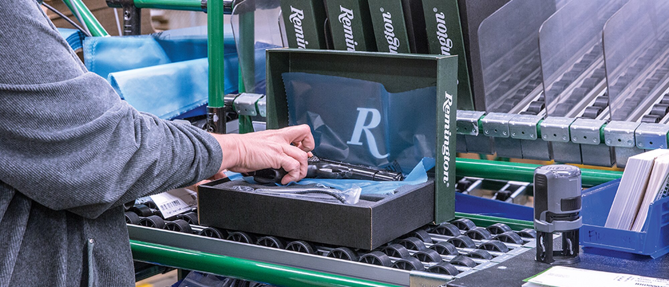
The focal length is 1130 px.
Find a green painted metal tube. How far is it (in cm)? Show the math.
Location: (522, 171)
Endpoints: (455, 167), (620, 176)
Apparent size = √((620 - 455)² + (176 - 167)²) = 165 px
Actual size ≈ 27.6 cm
Depth = focal length × actual size / apparent size = 1130 × 27.6 / 165 = 189.0 cm
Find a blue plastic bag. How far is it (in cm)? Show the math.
Location: (363, 119)
Endpoints: (287, 99), (435, 139)
Apparent size = √((435 - 287)² + (139 - 99)²) = 153 px
Actual size ≈ 24.6 cm
Depth = focal length × actual size / apparent size = 1130 × 24.6 / 153 = 181.7 cm
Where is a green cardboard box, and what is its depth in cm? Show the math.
Location: (368, 210)
Endpoints: (226, 228), (455, 82)
Apparent size = √((455 - 226)² + (228 - 82)²) = 272 px
Actual size ≈ 40.7 cm
Depth = focal length × actual size / apparent size = 1130 × 40.7 / 272 = 169.1 cm
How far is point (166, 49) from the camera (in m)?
2.450
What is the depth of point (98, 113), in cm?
149.2
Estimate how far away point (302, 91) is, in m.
1.857
